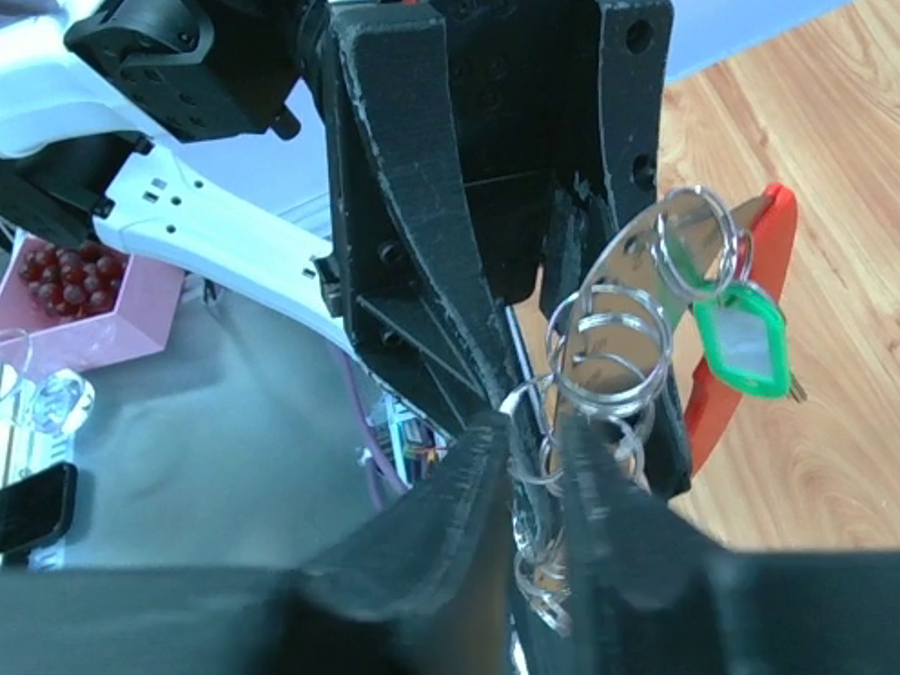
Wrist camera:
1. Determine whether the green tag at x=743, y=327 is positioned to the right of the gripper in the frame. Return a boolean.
true
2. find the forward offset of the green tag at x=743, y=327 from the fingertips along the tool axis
2.4 cm
